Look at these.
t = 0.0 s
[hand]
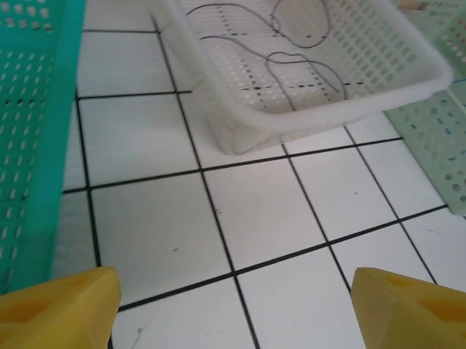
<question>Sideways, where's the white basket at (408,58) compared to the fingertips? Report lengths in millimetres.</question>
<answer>right: 192</answer>
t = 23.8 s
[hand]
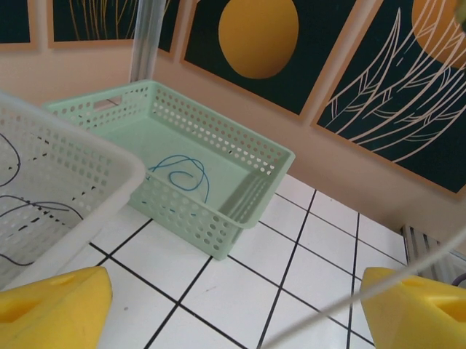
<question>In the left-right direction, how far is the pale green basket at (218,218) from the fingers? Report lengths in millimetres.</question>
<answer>left: 18</answer>
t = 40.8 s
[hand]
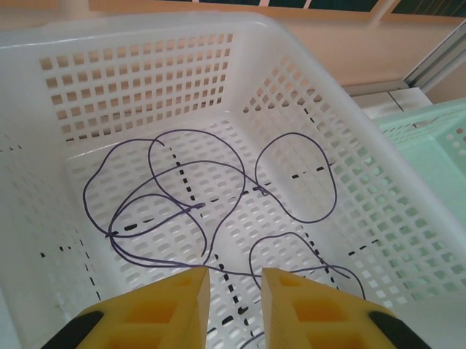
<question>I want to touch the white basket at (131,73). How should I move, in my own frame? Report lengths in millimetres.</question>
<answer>left: 84 / up: 44 / forward: 178</answer>
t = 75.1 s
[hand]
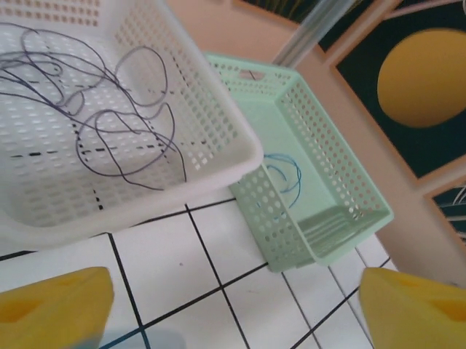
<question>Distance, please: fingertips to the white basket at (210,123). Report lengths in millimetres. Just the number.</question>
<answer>287</answer>
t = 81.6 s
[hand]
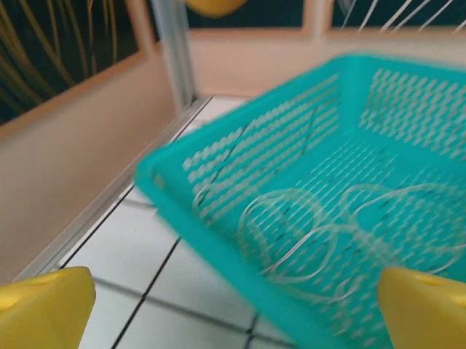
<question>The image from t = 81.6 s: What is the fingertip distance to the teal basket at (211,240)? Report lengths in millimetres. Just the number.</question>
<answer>69</answer>
